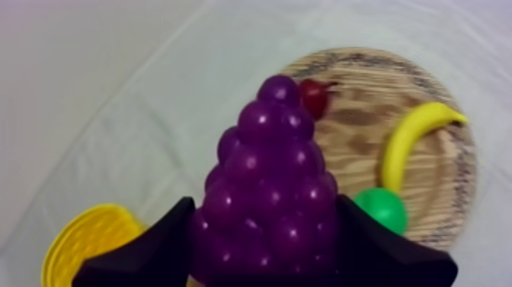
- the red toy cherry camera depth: 0.363 m.
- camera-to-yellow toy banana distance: 0.321 m.
